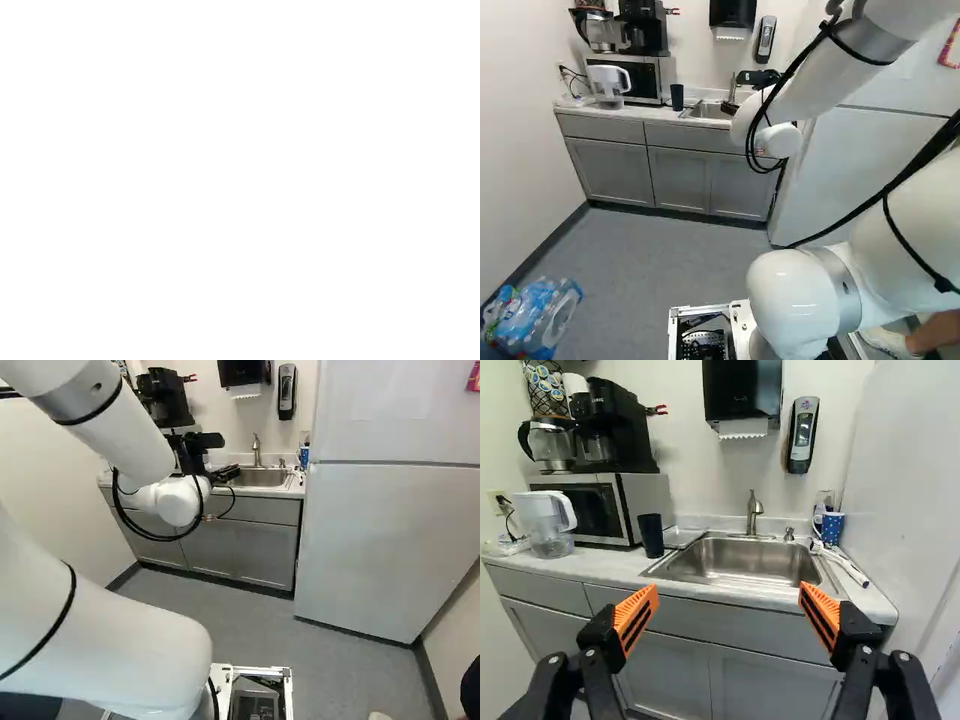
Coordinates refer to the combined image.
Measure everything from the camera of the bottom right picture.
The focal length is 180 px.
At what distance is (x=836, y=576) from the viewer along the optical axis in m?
0.565

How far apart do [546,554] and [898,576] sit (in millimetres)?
1180

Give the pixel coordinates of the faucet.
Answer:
(752, 516)

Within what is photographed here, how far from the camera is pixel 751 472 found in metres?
0.955

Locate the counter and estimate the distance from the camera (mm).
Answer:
(600,570), 635 mm

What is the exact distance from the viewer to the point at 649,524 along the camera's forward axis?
2.184ft

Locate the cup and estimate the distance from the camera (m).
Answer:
(650, 536), 0.688 m

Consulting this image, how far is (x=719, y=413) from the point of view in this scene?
0.699 m

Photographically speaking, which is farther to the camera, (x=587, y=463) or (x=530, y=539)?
(x=587, y=463)

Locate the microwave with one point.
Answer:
(644,510)

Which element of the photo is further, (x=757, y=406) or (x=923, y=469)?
(x=757, y=406)

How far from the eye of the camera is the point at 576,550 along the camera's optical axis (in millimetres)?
811

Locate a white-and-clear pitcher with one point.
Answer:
(549, 525)

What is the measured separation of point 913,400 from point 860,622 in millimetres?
613

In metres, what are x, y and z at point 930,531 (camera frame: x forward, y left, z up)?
(0.340, -0.402, 0.033)

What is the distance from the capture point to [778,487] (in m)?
0.950

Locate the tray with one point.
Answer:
[685, 537]

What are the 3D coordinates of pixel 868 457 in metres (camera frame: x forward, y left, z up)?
(0.620, -0.500, 0.320)

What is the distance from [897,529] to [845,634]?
0.496m

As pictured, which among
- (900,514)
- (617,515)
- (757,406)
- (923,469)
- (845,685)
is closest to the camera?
(845,685)

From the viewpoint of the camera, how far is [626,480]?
2.346 feet

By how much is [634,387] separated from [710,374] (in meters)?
0.541

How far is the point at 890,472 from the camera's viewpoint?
1.601 feet
